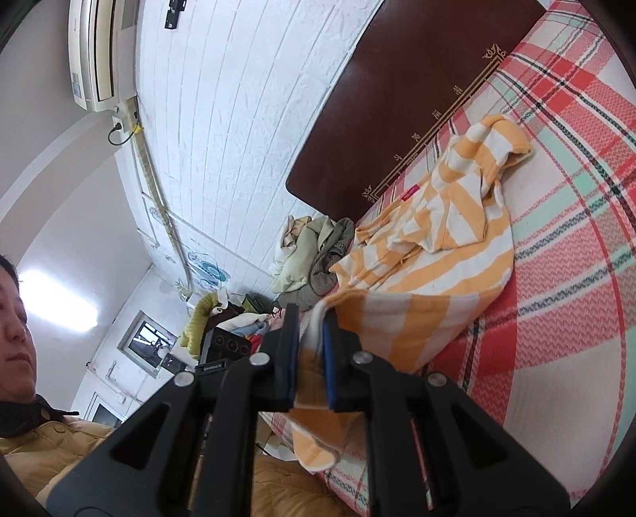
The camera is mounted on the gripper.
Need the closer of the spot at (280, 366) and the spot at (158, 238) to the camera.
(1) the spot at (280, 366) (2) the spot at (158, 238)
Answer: 1
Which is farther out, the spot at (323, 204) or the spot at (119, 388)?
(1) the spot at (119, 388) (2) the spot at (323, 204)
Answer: 1
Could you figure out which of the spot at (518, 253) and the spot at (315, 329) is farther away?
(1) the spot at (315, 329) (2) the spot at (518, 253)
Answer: 2
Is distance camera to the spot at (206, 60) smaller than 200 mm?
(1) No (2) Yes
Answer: 1
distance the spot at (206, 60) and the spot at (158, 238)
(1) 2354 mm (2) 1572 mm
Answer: 2
